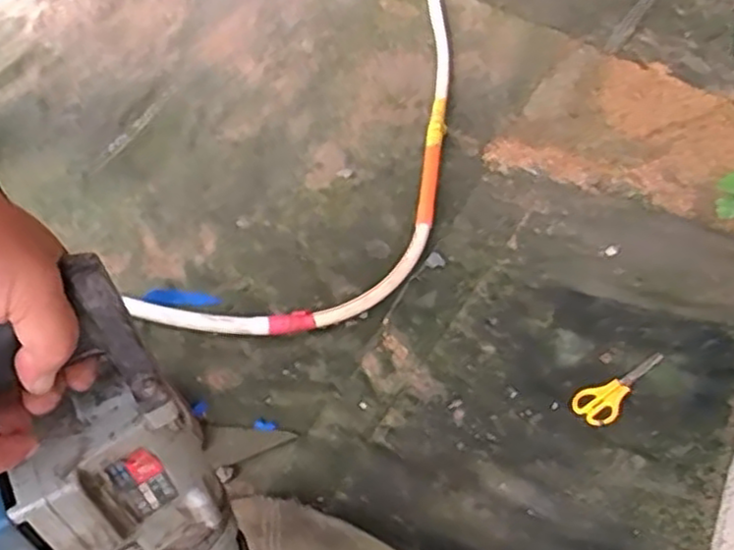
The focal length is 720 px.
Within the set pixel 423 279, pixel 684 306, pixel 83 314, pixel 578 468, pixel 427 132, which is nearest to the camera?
pixel 83 314

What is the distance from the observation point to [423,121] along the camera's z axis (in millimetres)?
1097

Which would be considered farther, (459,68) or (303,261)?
(459,68)

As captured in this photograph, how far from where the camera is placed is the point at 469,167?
3.490 feet

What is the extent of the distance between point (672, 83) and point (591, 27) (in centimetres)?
18.1

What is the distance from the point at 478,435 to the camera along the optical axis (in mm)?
815

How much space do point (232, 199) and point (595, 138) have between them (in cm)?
53.1

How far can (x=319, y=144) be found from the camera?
43.27 inches

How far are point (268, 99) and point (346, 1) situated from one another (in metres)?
0.224

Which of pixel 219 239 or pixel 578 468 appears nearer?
pixel 578 468

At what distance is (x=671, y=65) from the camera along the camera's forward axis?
3.641 feet

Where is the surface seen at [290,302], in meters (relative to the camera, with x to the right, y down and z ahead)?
(-0.100, 0.037, 0.945)

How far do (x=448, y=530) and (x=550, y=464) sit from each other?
0.434 ft

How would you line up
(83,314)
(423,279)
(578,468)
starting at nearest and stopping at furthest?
(83,314) → (578,468) → (423,279)

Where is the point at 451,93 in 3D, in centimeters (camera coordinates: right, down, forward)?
(13.1, -28.2, 112.6)

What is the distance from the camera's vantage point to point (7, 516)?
38.1 centimetres

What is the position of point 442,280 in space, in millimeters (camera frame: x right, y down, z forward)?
(101, 7, 961)

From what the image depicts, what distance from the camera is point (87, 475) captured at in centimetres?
40.2

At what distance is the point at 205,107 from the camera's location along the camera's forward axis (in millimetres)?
1145

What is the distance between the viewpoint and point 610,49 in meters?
1.153

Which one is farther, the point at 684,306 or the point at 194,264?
the point at 194,264

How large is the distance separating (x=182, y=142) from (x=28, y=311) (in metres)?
0.832

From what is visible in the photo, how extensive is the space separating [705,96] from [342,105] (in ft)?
1.760
